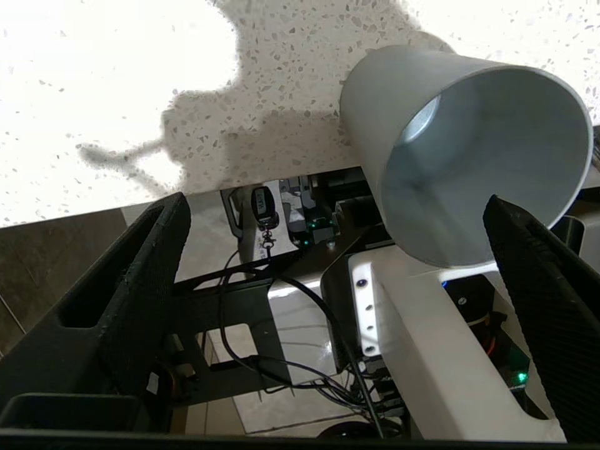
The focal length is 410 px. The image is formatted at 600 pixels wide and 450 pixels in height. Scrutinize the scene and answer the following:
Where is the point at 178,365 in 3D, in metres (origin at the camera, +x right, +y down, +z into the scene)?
(-0.120, 0.138, 0.400)

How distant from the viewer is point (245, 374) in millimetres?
417

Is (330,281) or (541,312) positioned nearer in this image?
(541,312)

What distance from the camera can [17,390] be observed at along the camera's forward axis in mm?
70

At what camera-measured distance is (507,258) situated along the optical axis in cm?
12.0

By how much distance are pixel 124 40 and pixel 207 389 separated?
338 millimetres

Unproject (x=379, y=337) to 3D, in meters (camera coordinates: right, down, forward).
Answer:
(0.078, 0.112, 0.400)

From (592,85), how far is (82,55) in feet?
0.979

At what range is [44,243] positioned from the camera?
734 millimetres

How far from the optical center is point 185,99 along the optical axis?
0.736ft

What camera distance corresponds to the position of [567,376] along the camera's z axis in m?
0.091

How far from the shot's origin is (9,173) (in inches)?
9.09

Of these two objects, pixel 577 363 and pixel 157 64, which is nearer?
pixel 577 363

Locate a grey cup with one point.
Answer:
[467,150]

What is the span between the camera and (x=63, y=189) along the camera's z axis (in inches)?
9.43

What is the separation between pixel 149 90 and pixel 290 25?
0.082m

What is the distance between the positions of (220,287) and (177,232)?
0.817ft

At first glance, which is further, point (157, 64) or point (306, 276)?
point (306, 276)
